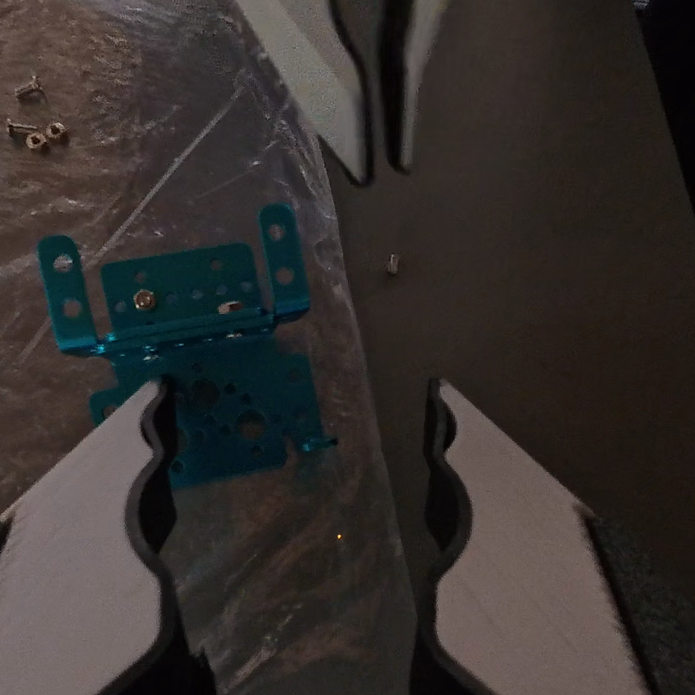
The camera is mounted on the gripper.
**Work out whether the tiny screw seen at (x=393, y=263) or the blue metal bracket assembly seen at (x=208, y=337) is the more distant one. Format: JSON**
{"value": "tiny screw"}

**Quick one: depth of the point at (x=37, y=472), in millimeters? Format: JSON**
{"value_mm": 146}

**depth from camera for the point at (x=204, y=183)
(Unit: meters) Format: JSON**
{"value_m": 0.191}

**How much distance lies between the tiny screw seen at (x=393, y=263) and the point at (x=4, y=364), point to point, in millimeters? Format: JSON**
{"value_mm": 115}

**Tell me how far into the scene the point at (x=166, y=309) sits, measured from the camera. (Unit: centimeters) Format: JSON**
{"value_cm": 16.4}

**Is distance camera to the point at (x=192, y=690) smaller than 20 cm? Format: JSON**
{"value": true}

